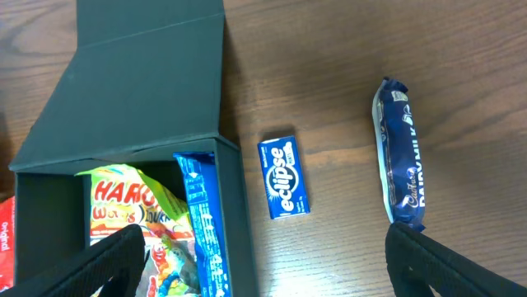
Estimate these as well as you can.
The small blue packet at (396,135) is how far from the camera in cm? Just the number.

24.7

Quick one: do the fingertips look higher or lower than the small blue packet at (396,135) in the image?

lower

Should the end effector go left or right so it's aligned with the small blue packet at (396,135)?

right

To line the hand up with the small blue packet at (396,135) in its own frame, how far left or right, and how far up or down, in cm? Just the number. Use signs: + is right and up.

[12.5, -2.2]

